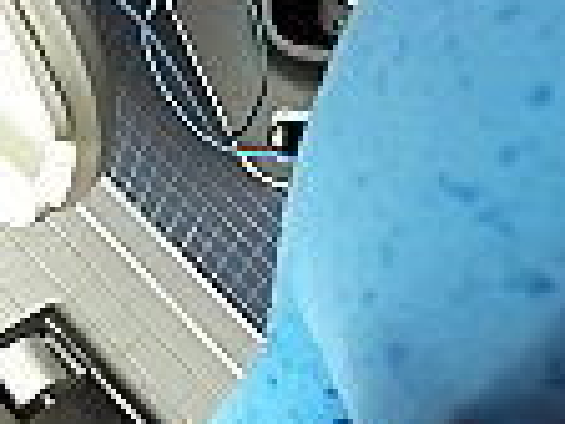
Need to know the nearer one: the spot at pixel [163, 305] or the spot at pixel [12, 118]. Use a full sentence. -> Out of the spot at pixel [163, 305] and the spot at pixel [12, 118], closest to the camera is the spot at pixel [12, 118].
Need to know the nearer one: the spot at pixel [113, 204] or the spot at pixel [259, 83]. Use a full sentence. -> Out of the spot at pixel [113, 204] and the spot at pixel [259, 83], closest to the camera is the spot at pixel [259, 83].
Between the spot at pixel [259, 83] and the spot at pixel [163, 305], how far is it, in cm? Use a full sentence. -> The spot at pixel [259, 83] lies at a distance from the spot at pixel [163, 305] of about 79.4 centimetres.
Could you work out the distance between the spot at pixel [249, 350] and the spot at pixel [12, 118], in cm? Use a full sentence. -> The distance from the spot at pixel [249, 350] to the spot at pixel [12, 118] is 68.6 centimetres.
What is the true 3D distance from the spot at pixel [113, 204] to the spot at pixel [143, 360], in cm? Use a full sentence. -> The actual distance between the spot at pixel [113, 204] and the spot at pixel [143, 360] is close to 39.2 centimetres.
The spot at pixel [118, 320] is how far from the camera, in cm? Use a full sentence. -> From the viewpoint of this photo, the spot at pixel [118, 320] is 106.2 centimetres away.
